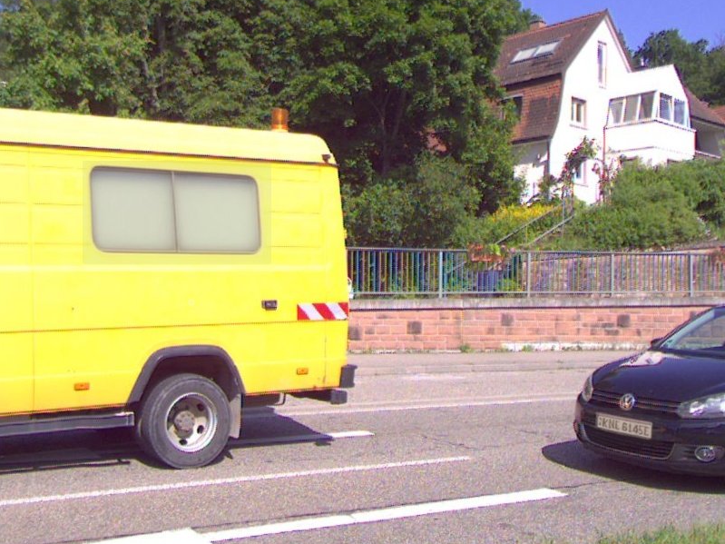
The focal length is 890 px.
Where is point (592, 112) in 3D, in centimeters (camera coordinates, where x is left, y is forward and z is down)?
(-1020, 4114, -688)

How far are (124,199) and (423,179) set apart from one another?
2093cm

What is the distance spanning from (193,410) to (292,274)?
141 cm

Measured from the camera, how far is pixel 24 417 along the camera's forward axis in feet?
21.5

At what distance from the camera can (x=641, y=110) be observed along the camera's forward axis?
4348 centimetres

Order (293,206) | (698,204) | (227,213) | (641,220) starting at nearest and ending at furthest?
(227,213), (293,206), (641,220), (698,204)

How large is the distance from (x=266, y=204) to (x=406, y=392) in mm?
5073

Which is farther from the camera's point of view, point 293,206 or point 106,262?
point 293,206

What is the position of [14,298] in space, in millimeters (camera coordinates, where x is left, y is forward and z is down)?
(2578, 6426, 187)

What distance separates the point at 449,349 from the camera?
18073mm

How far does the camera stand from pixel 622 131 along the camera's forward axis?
1598 inches

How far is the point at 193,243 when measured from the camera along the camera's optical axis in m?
7.27

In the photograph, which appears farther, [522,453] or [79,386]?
[522,453]

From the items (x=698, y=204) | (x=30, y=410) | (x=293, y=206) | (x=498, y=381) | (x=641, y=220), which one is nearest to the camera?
(x=30, y=410)

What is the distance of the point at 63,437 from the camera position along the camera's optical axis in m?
8.24

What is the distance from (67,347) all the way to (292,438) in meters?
2.60

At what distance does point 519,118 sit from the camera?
39492 millimetres

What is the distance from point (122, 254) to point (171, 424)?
1436mm

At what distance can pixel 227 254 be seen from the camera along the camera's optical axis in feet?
24.4

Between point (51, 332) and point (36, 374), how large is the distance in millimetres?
317

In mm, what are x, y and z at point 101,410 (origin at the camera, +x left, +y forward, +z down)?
(2178, 7262, 1098)

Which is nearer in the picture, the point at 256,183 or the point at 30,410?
the point at 30,410

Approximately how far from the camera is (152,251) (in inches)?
278
